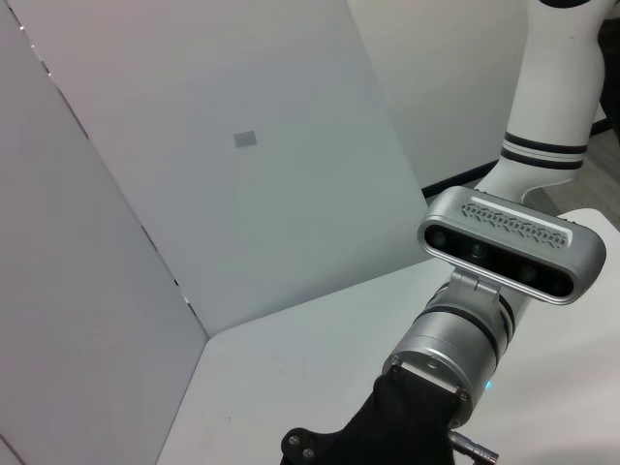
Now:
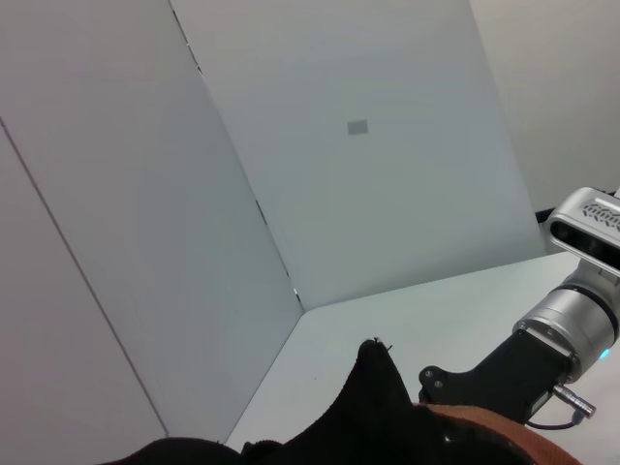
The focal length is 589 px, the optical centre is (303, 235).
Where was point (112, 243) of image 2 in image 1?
out of view
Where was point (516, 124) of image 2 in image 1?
[393, 109]
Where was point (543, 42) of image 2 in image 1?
[410, 28]
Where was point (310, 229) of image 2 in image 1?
[205, 250]
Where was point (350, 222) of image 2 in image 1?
[246, 239]
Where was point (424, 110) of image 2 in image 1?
[312, 118]
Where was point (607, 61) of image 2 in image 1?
[470, 43]
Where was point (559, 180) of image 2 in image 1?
[436, 160]
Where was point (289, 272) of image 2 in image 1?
[186, 298]
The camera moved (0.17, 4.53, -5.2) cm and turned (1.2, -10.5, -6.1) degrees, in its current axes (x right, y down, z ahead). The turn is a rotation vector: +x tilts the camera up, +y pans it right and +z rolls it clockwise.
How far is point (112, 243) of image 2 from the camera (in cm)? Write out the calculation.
Same point in image 1: out of view, so can't triangulate
Estimated depth ~ 63.8 cm
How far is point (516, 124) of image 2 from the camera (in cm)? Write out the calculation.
Same point in image 1: (393, 109)
Lens distortion: small
With the camera's turn undone = (393, 109) rotated by (-1.2, 10.5, 6.1) degrees = (520, 133)
Shift in y = 133 - 124 = 9 px, too small to triangulate
Estimated depth ~ 250.5 cm
